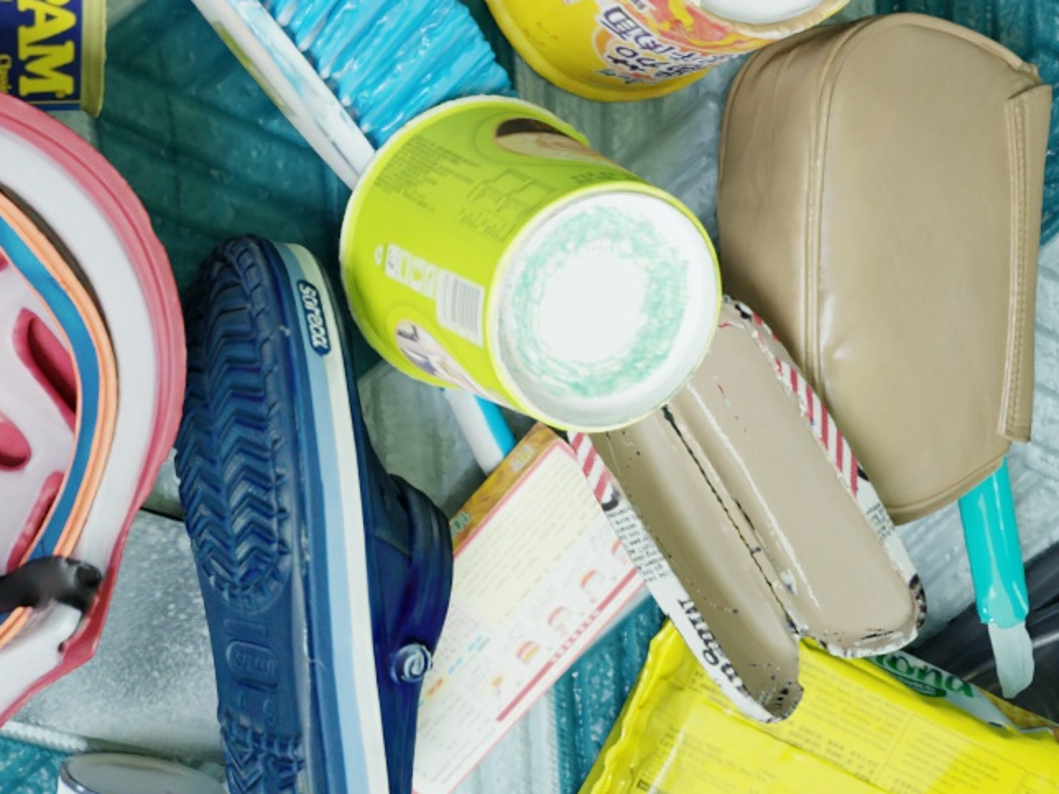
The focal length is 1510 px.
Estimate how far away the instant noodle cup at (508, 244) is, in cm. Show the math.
Endpoints: (367, 169), (683, 388)
True size ≈ 13.4 cm
Apparent size = √((683 - 367)² + (388 - 169)²) = 384 px
Depth = focal length × true size / apparent size = 1510 × 13.4 / 384 = 52.7 cm
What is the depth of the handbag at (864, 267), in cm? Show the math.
Endpoints: (925, 15), (893, 520)
True size ≈ 21.4 cm
Apparent size = √((925 - 893)² + (520 - 15)²) = 506 px
Depth = focal length × true size / apparent size = 1510 × 21.4 / 506 = 63.9 cm
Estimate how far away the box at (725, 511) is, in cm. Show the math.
Endpoints: (721, 305), (917, 631)
True size ≈ 14.7 cm
Apparent size = √((917 - 721)² + (631 - 305)²) = 380 px
Depth = focal length × true size / apparent size = 1510 × 14.7 / 380 = 58.4 cm
